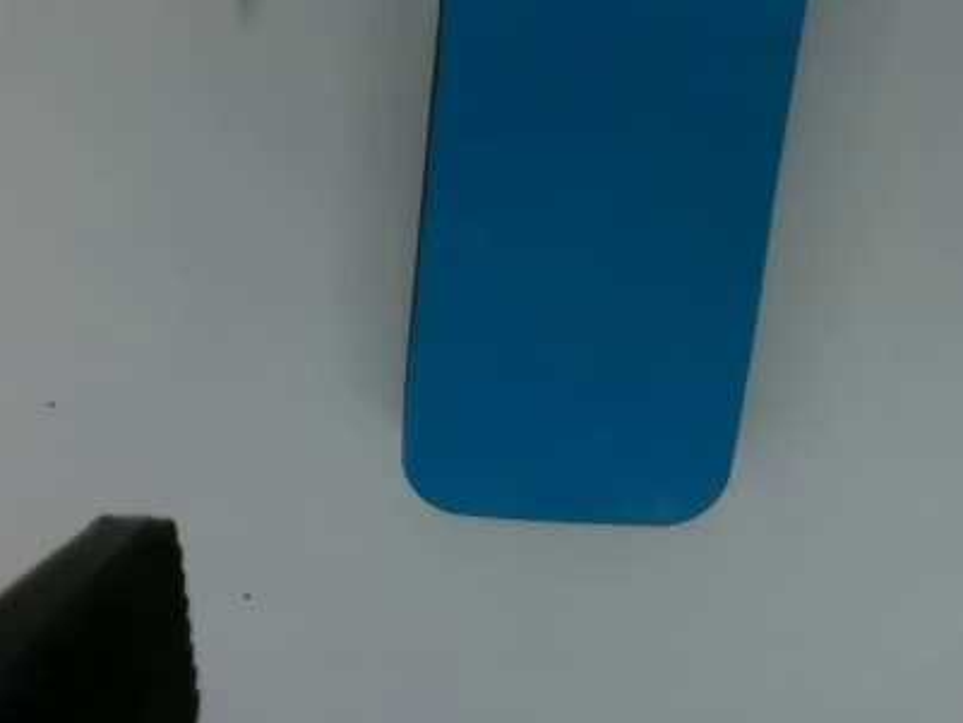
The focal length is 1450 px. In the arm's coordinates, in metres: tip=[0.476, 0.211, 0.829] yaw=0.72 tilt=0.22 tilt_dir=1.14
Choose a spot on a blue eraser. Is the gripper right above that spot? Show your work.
Blue eraser: pixel (613, 145)
Going straight down, the gripper lands at: (529, 243)
Error right in the picture ~ 0.013 m
Error up in the picture ~ 0.013 m
Picture right, in the arm's axes = (cos(yaw), sin(yaw)) = (cos(0.72), sin(0.72)) = (0.752, 0.659)
Picture up, in the arm's axes = (-sin(yaw), cos(yaw)) = (-0.659, 0.752)
Move = error right * picture right + error up * picture up = 0.013 * (0.752, 0.659) + 0.013 * (-0.659, 0.752) = (0.001, 0.018) m
Target = tip + move = (0.476, 0.211) + (0.001, 0.018) = (0.477, 0.229) m
Distance to move = sqrt(0.001**2 + 0.018**2) = 0.018 m
Lined up (within 0.02 m)? 0.018 < 0.02, so yes
